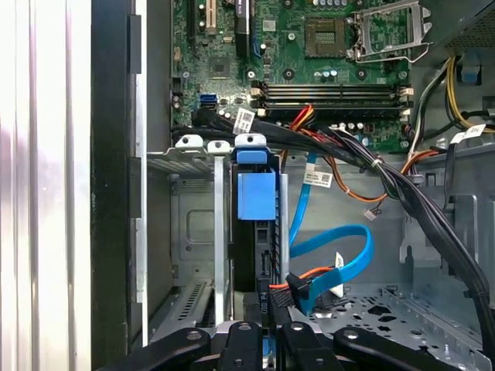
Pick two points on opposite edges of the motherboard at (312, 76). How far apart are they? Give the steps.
Physical size ~ 24.2 cm
Edges: (172, 76), (408, 76)
Apparent size = 408 - 172 = 236 px
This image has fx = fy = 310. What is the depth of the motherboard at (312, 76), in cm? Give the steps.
Distance = focal length * physical size / apparent size = 310 * 24.2 / 236 = 31.8 cm
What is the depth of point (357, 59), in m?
0.31
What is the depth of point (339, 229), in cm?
20.5
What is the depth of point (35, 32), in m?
0.33
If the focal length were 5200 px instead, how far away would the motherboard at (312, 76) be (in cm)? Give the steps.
Distance = focal length * physical size / apparent size = 5200 * 24.2 / 236 = 533.2 cm
